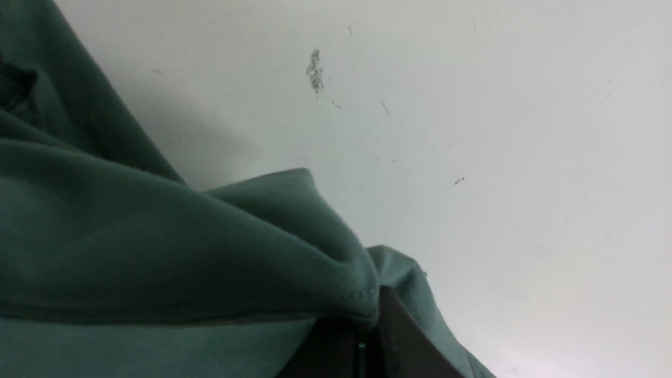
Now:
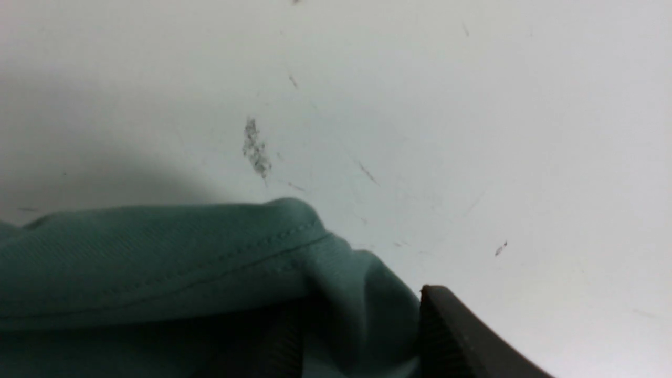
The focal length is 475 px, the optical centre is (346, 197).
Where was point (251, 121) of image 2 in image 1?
[316, 51]
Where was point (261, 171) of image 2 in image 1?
[316, 88]
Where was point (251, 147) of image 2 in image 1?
[312, 69]
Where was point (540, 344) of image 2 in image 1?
[468, 248]
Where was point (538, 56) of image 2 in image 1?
[519, 58]
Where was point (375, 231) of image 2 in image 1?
[382, 148]
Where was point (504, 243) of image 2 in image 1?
[462, 178]
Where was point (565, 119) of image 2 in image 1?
[525, 107]
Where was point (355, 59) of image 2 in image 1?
[395, 26]
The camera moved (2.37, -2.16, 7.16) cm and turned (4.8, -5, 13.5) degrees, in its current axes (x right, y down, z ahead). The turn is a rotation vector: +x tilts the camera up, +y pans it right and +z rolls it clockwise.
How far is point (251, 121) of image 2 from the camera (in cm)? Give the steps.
Match in image 1: (316, 51)
Lens distortion: small
Corrected for the turn = (316, 51) rotated by (-4.8, 5, -13.5) degrees = (330, 100)
Disparity in x = 330 - 251 = 79 px
Pixels from centre = 330 - 346 = -16 px
Depth = (focal length * move right - pixels from centre * move ahead) / disparity = (475 * 2.37 - (-16) * 7.16) / 79 = (1125.75 - (-114.56)) / 79 = 1240.31 / 79 = 15.7 cm
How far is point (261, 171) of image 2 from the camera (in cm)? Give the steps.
Match in image 1: (316, 88)
Lens distortion: small
Corrected for the turn = (316, 88) rotated by (-4.8, 5, -13.5) degrees = (338, 134)
Disparity in x = 338 - 261 = 77 px
Pixels from centre = 338 - 346 = -8 px
Depth = (focal length * move right - pixels from centre * move ahead) / disparity = (475 * 2.37 - (-8) * 7.16) / 77 = (1125.75 - (-57.28)) / 77 = 1183.03 / 77 = 15.4 cm
